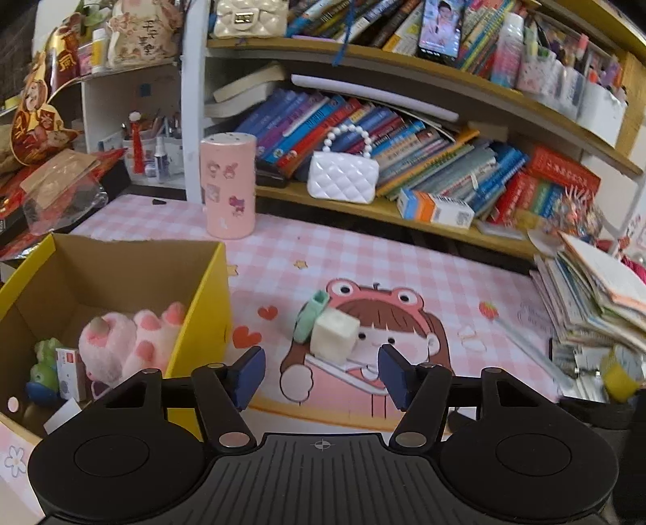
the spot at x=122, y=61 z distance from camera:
14.1 inches
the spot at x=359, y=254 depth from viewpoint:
19.7 inches
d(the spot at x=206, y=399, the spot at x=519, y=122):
29.5 inches
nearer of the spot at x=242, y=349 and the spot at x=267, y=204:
the spot at x=242, y=349
